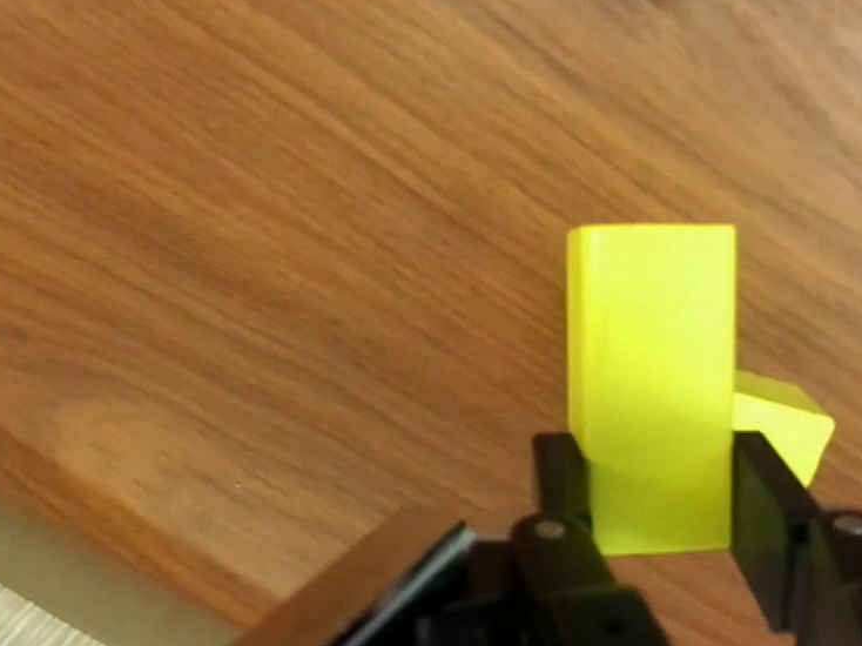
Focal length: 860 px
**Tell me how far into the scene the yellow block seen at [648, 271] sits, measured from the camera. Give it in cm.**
15.1 cm

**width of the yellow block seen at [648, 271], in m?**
0.030 m

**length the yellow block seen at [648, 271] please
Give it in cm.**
5.9 cm

